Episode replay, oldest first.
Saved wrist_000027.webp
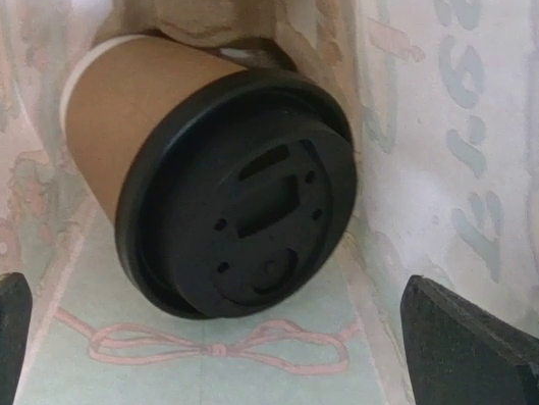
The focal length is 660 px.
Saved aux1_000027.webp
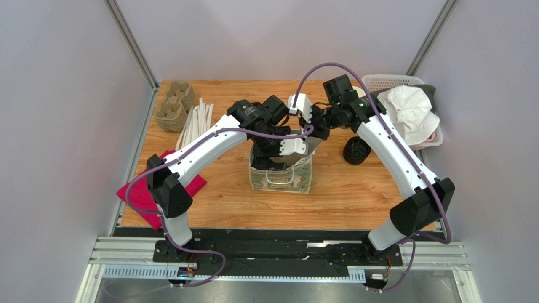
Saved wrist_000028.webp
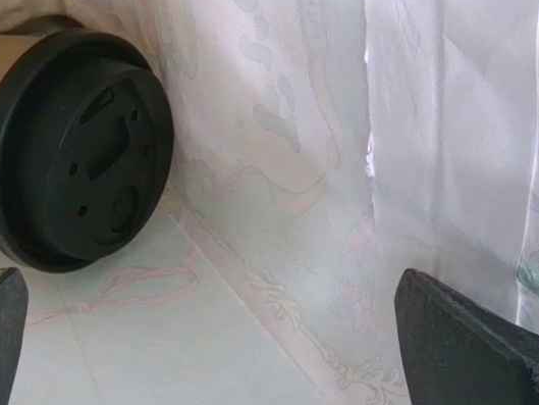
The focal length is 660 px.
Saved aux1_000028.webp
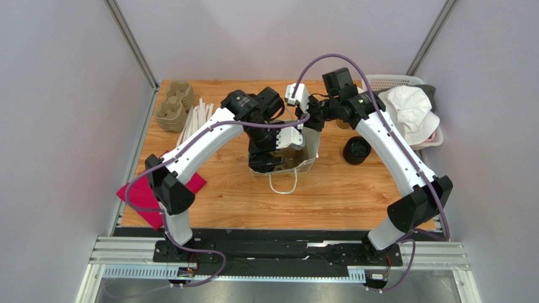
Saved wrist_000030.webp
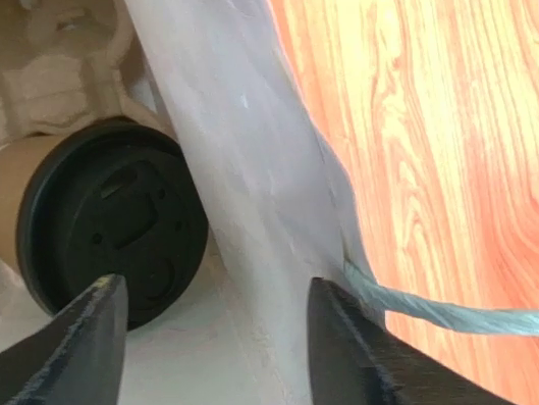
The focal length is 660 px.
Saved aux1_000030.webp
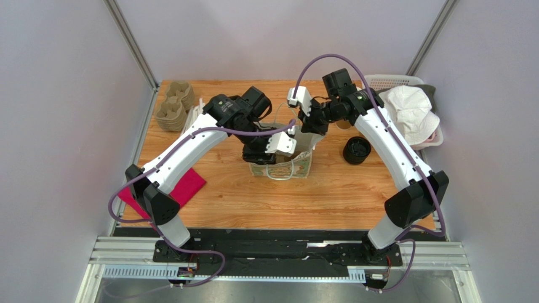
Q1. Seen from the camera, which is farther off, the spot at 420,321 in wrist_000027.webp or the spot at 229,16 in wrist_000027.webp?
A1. spot at 229,16 in wrist_000027.webp

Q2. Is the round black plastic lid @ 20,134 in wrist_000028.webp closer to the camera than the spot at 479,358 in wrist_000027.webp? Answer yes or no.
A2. No.

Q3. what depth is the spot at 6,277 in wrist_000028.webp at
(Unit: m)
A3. 0.139

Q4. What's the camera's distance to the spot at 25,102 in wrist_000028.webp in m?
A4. 0.203

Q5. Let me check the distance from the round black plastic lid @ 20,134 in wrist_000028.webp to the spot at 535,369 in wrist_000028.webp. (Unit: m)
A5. 0.165

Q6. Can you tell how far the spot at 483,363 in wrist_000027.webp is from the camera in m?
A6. 0.109

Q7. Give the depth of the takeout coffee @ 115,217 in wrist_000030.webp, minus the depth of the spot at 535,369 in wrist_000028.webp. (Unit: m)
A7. 0.151

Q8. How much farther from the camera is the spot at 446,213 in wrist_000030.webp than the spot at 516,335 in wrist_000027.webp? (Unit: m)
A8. 0.261

